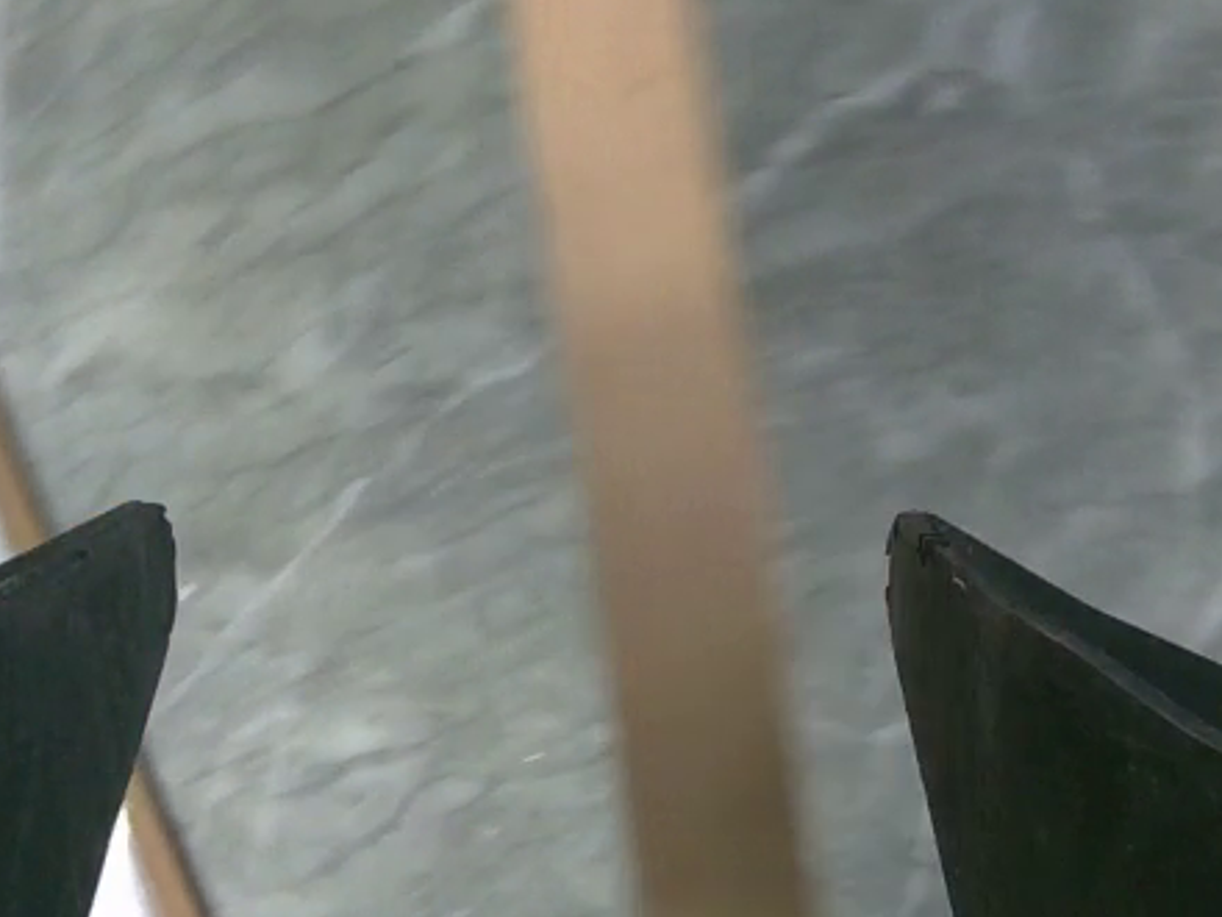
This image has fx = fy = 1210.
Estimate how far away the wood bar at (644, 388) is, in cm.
15.5
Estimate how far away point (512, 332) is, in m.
0.26
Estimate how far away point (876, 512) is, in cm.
27.6
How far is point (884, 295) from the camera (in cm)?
27.0
